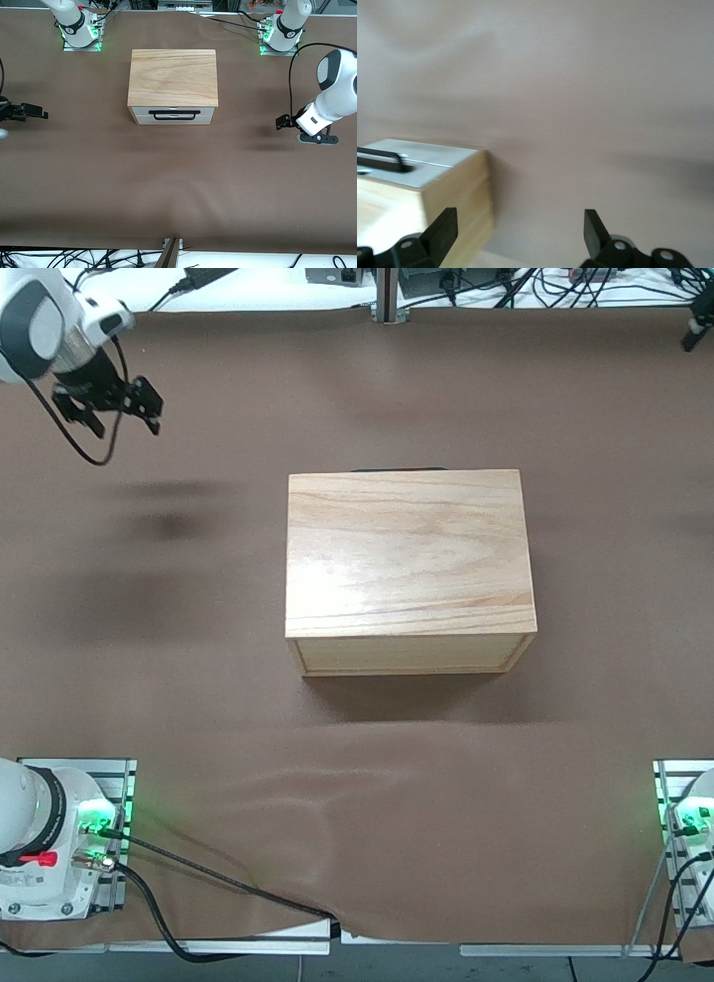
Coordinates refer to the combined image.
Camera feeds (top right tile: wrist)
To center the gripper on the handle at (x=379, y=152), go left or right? left
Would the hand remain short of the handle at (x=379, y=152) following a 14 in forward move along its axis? no
